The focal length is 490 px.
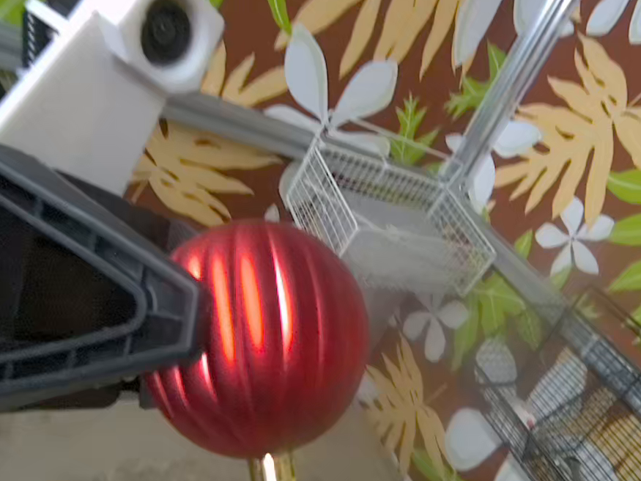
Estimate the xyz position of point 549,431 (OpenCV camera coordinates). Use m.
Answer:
(0.307, 0.238, 0.616)

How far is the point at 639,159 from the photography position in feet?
1.936

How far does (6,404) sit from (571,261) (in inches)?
26.12

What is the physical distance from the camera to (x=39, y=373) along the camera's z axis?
0.109 meters

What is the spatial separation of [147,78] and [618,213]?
1.969 feet

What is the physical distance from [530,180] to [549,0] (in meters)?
0.225

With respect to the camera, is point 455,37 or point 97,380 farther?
point 455,37

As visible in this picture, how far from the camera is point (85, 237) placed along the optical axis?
0.116 meters

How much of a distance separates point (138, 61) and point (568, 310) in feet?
1.897

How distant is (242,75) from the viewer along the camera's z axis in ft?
1.960

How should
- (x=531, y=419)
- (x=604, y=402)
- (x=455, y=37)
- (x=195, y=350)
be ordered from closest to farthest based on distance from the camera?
(x=195, y=350), (x=604, y=402), (x=531, y=419), (x=455, y=37)

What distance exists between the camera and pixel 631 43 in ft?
2.051

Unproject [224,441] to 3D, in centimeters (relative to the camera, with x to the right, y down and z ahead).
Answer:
(-2.2, 4.4, 11.2)

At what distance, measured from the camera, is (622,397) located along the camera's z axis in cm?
52.7

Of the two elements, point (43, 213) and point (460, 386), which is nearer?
point (43, 213)

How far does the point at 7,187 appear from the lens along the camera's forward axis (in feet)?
0.392

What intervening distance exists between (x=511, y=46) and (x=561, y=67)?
3.02 inches

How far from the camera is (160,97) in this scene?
186mm

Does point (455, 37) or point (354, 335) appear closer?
point (354, 335)

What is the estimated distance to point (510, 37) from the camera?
72.7 cm

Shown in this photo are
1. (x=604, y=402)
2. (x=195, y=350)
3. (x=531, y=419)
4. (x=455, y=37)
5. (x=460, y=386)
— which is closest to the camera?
(x=195, y=350)

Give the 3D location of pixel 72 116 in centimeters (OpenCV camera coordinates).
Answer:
(-7.9, -3.5, 16.8)
